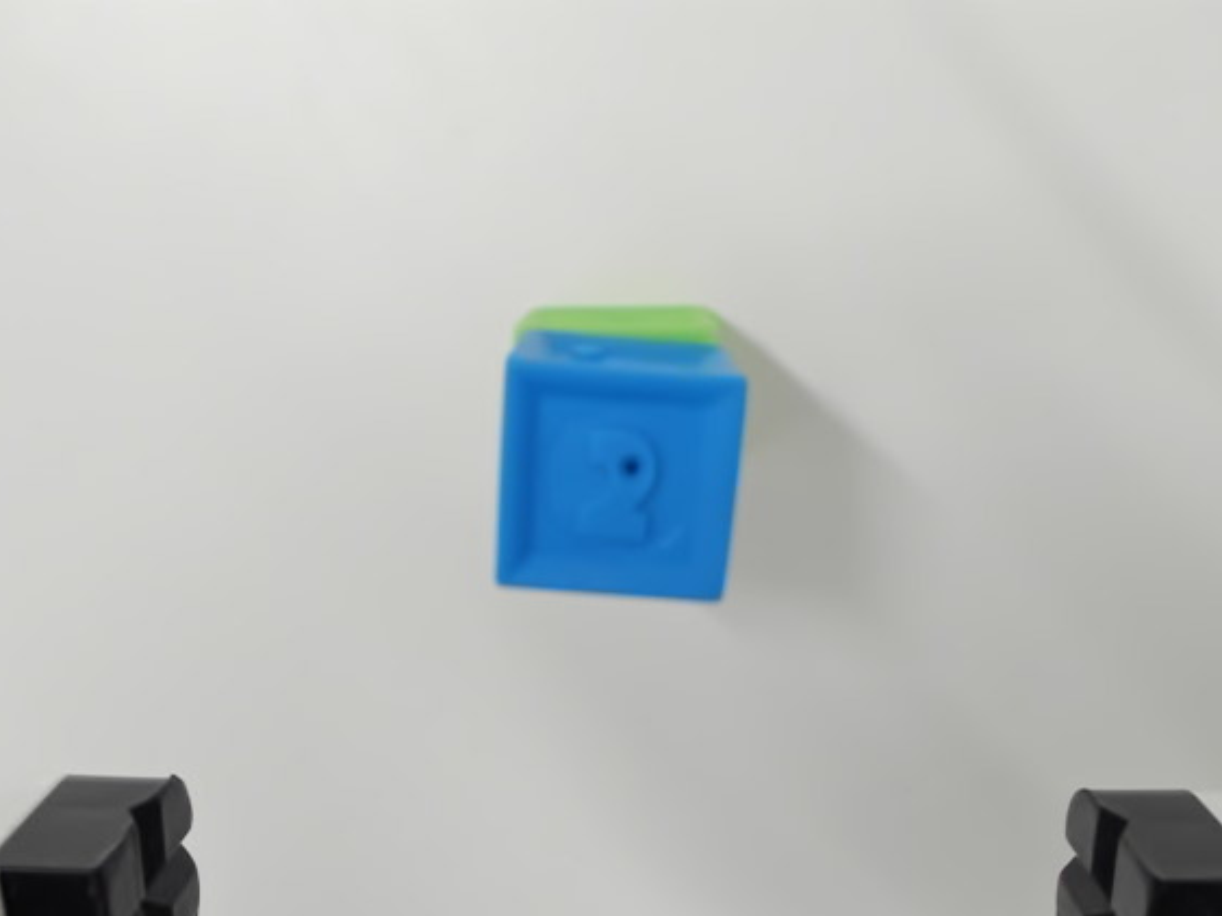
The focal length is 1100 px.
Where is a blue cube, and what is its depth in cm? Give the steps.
Pixel: (621, 424)
Edge pixels: (501, 454), (737, 475)
Size in the image = sqrt((737 - 501)^2 + (475 - 454)^2) = 237 px
Physical size: about 5.3 cm
Distance from the camera = focal length * physical size / size in the image = 1100 * 5.3 / 237 = 24.6 cm
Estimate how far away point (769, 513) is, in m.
0.354
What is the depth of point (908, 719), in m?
0.377
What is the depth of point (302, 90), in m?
0.315
